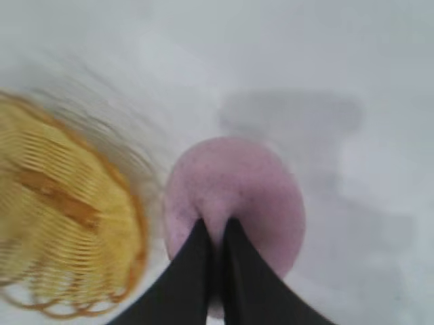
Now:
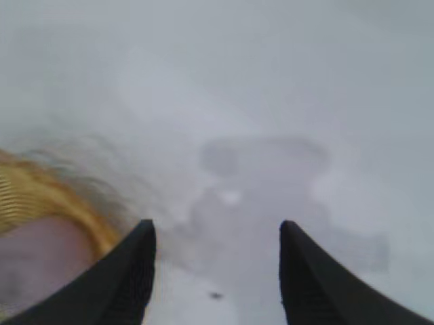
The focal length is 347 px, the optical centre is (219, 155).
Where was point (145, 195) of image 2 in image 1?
[155, 136]
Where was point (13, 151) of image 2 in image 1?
[24, 91]
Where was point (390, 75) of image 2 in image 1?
out of view
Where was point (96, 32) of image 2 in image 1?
out of view
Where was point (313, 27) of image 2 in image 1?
out of view
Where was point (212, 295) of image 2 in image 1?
hidden
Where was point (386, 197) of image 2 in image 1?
[409, 138]
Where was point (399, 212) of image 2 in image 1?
[421, 155]
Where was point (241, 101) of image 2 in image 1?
[255, 36]
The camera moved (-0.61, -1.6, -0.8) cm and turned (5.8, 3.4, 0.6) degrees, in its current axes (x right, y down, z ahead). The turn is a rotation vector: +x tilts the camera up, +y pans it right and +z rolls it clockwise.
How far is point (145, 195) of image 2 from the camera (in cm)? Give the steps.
Match in image 1: (155, 136)
Lens distortion: small
With the camera's turn undone = (155, 136) rotated by (-5.8, -3.4, -0.6) degrees = (133, 172)
Shift in y = 172 - 195 = -23 px
Pixels from centre = 172 - 155 = 17 px
Depth = (focal length * move down - pixels from centre * move ahead) / shift = (347 * (-1.6) - 17 * (-0.8)) / (-23) = (-555.2 - (-13.6)) / (-23) = -541.6 / (-23) = 23.5 cm
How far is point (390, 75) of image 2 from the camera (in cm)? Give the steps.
Match in image 1: out of view, so can't triangulate
Depth ~ 23.4 cm
